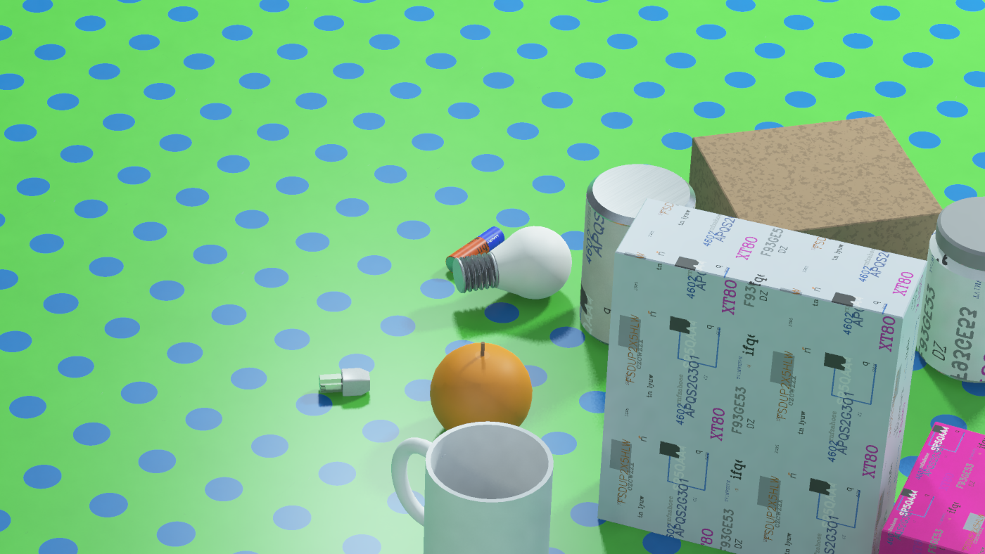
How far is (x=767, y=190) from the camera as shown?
6.964 feet

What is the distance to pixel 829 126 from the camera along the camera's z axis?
219.3 cm

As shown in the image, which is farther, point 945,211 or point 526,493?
point 945,211

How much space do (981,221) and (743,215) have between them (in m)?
0.168

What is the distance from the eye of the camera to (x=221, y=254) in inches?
84.91

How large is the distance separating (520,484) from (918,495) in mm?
244

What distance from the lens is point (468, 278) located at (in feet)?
6.864

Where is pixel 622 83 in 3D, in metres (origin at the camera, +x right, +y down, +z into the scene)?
(0.101, -0.151, 2.362)

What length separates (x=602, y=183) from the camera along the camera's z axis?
2047mm

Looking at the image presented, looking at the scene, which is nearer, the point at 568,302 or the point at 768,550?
the point at 768,550

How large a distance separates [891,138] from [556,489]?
41.2cm

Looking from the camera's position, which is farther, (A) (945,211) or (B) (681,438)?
(A) (945,211)

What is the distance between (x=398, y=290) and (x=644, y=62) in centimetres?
36.6

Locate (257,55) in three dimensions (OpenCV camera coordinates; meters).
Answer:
(-0.185, -0.175, 2.380)

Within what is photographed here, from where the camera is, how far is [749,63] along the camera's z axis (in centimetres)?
239.2

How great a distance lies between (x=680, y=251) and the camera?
5.947 ft

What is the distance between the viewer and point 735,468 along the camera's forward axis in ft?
6.133
